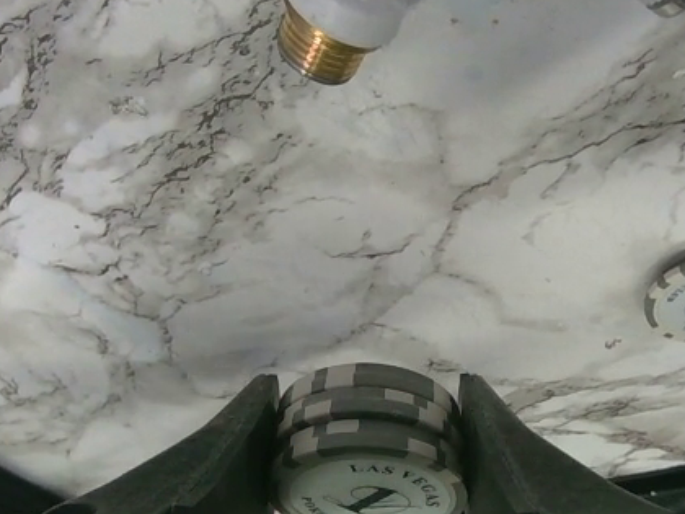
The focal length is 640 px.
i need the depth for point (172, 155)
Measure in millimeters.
Around 208 mm.
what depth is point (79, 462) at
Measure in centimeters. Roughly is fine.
It's about 40 cm away.
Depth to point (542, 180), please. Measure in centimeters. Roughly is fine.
Roughly 19 cm.
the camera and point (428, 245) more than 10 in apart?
no
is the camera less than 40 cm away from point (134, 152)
yes
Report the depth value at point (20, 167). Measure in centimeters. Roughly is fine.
It's roughly 22 cm from the lens.
